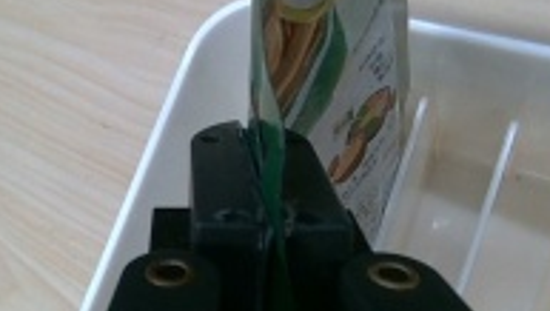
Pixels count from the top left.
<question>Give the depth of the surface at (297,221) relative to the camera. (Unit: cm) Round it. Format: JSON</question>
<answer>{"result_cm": 8}</answer>
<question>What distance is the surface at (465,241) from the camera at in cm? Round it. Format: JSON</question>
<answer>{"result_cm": 24}</answer>
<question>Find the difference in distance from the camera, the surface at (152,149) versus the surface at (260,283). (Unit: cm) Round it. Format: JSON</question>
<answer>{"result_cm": 11}</answer>
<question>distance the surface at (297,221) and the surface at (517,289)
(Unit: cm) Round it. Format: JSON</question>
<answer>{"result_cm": 17}</answer>
